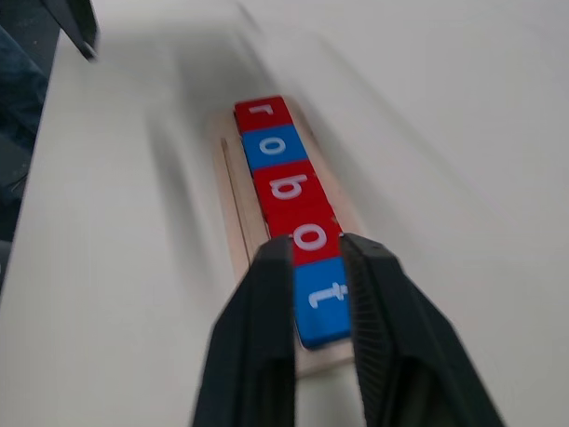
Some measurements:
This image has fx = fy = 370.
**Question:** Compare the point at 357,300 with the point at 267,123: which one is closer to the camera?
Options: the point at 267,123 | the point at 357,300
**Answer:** the point at 357,300

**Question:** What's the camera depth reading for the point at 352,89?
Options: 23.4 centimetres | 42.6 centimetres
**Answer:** 23.4 centimetres

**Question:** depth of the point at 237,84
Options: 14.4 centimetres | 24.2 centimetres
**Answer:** 24.2 centimetres

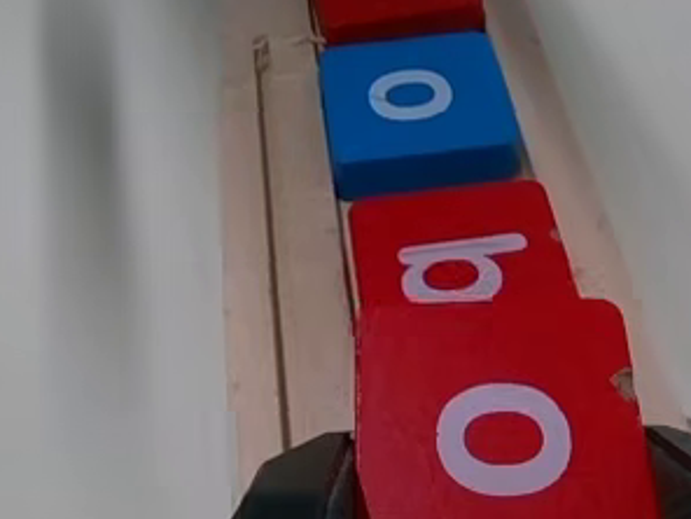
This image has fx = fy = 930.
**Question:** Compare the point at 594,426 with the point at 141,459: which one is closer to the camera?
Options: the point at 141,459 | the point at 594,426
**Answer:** the point at 594,426

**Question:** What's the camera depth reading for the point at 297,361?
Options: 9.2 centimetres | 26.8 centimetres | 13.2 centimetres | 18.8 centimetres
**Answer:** 13.2 centimetres

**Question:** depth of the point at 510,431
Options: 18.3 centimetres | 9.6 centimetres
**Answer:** 9.6 centimetres

